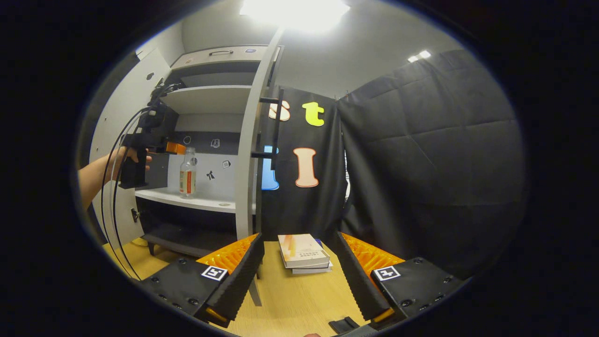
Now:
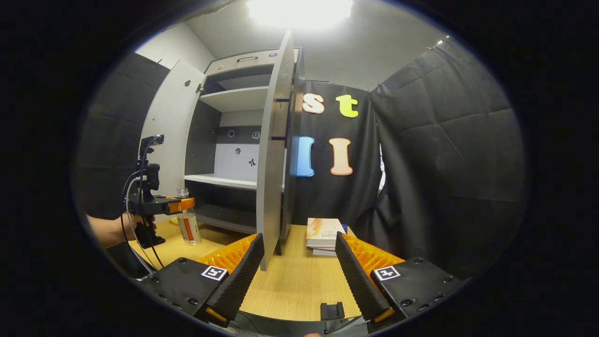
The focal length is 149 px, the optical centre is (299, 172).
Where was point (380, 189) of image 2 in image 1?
[346, 199]
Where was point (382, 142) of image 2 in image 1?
[347, 153]
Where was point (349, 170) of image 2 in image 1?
[315, 182]
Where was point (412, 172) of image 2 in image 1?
[381, 183]
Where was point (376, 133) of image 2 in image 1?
[341, 143]
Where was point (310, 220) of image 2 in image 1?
[280, 238]
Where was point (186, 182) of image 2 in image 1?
[137, 200]
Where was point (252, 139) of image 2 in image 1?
[211, 148]
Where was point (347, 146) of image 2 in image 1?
[312, 156]
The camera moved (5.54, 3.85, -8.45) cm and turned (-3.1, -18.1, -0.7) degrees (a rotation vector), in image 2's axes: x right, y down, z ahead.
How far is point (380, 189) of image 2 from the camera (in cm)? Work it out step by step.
Match in image 1: (346, 199)
Lens distortion: too large to triangulate
Estimated depth ~ 99.6 cm
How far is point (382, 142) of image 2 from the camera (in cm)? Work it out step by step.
Match in image 1: (347, 153)
Lens distortion: too large to triangulate
Estimated depth ~ 97.2 cm
